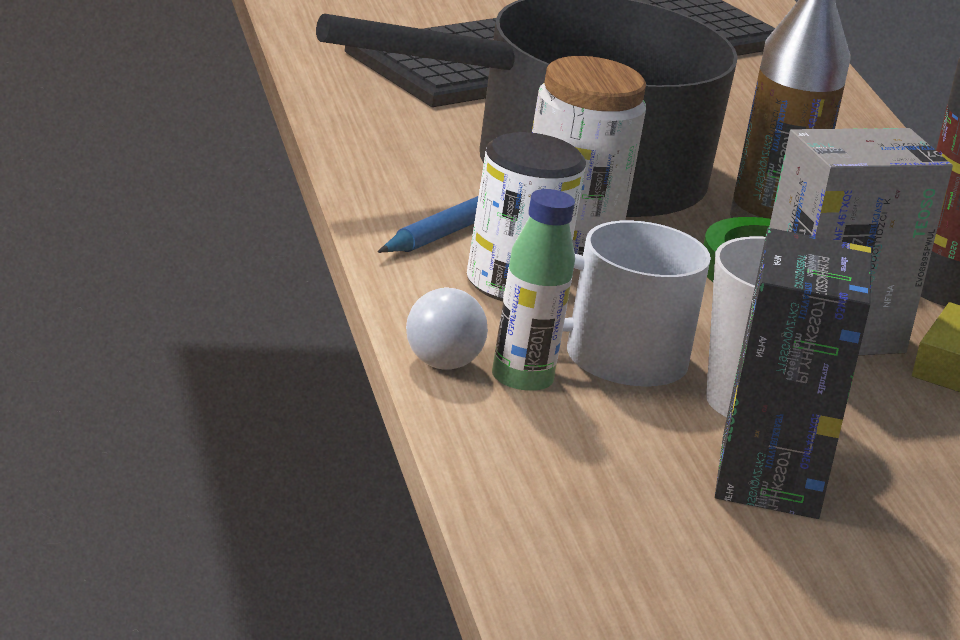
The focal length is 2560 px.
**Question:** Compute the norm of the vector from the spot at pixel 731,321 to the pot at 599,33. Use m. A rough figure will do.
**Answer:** 0.5 m.

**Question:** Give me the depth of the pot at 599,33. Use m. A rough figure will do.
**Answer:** 2.2 m.

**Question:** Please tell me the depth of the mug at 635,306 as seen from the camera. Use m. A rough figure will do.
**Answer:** 1.8 m.

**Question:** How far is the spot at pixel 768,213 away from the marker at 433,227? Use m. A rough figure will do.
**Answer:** 0.3 m.

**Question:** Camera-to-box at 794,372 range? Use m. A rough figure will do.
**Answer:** 1.6 m.

